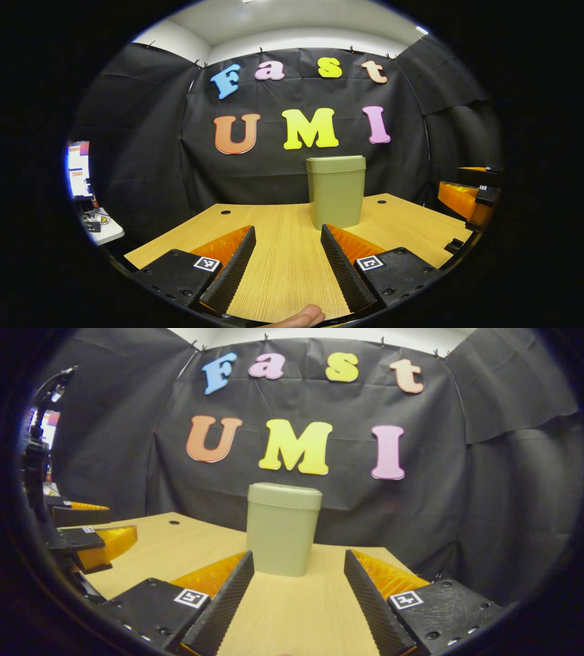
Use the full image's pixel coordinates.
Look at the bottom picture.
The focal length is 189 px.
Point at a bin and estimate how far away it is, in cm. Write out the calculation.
Position in the image: (280, 528)
Opposite edges: (246, 525), (314, 535)
Size in pixels = √((314 - 246)² + (535 - 525)²) = 69 px
Real size ≈ 18.5 cm
Distance = focal length × real size / size in pixels = 189 × 18.5 / 69 = 50.7 cm
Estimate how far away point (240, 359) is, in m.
1.005
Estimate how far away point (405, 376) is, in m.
0.815
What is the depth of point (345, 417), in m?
0.907
